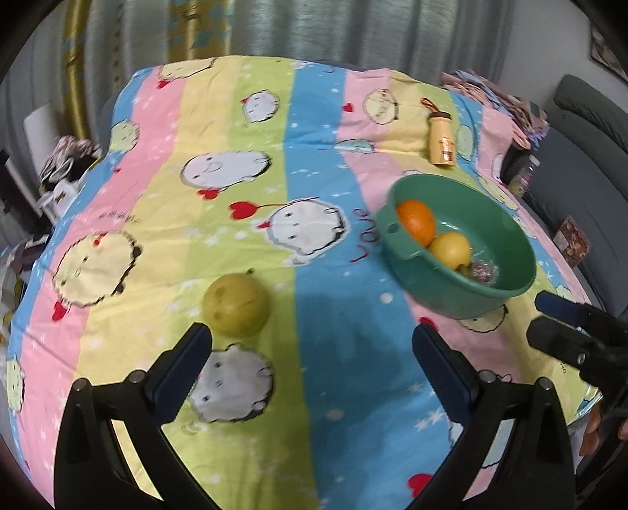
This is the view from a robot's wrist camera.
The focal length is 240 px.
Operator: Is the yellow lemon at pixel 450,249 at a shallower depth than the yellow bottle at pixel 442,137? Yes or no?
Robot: Yes.
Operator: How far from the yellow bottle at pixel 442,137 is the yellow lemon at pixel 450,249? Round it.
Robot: 15 inches or so.
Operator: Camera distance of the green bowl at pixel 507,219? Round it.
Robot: I'd say 10 inches.
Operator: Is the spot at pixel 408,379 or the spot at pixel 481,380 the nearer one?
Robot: That's the spot at pixel 481,380.
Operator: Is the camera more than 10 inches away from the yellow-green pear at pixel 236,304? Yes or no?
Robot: No.
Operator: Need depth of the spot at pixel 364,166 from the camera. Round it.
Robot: Looks like 17 inches.
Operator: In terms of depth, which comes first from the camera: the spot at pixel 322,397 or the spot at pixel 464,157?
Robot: Pretty sure it's the spot at pixel 322,397.
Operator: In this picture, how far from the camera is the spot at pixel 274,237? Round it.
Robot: The depth is 11 inches.
